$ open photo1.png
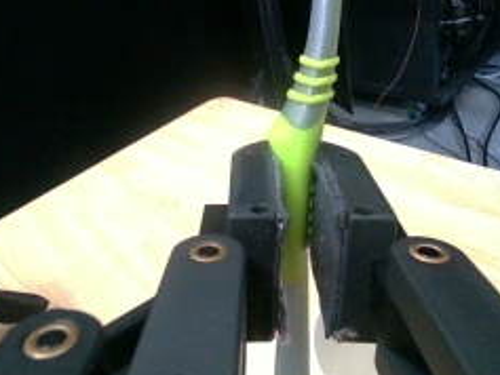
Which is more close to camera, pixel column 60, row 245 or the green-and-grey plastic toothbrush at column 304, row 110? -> the green-and-grey plastic toothbrush at column 304, row 110
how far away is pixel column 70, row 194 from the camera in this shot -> 51.1 cm
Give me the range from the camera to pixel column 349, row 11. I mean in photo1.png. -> 159.1 cm
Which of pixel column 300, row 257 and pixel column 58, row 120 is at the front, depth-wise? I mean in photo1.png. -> pixel column 300, row 257
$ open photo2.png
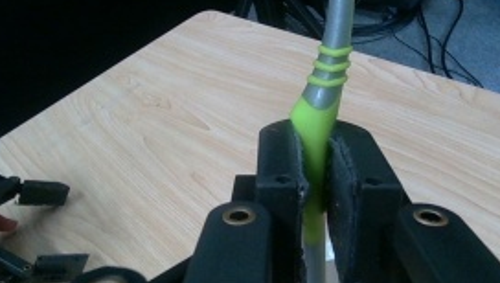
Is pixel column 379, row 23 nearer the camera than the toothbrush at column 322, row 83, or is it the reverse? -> the toothbrush at column 322, row 83
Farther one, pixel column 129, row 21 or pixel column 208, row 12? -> pixel column 129, row 21
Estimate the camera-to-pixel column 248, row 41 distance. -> 55.7 cm
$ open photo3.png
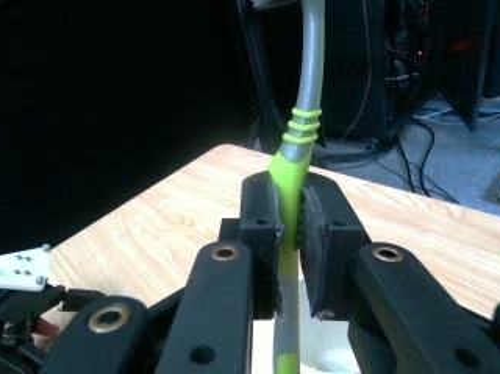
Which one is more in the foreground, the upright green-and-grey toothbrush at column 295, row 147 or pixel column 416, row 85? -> the upright green-and-grey toothbrush at column 295, row 147
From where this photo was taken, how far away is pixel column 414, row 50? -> 170.8 cm
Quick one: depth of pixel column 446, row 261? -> 33.4 cm
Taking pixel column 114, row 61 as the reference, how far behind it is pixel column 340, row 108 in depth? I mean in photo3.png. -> 63.7 cm
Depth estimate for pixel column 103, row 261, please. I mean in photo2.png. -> 35.5 cm
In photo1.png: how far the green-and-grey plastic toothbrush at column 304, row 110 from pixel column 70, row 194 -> 46.9 cm
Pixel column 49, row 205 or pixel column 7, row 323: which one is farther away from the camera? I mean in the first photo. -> pixel column 49, row 205
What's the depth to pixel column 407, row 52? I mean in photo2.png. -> 147.8 cm
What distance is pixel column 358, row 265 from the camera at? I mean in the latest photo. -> 7.1 cm
